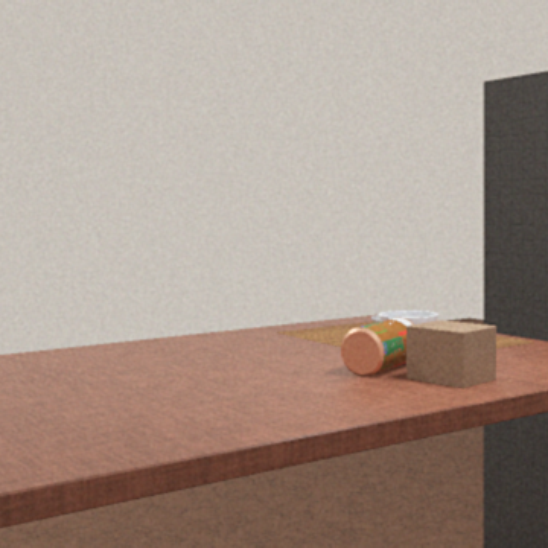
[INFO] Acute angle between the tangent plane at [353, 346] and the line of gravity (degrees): 0
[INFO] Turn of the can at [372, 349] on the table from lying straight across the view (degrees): 55
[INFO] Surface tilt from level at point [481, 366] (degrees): 90
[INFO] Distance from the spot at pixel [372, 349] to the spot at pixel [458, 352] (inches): 4.9
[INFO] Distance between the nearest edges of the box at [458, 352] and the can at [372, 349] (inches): 1.0
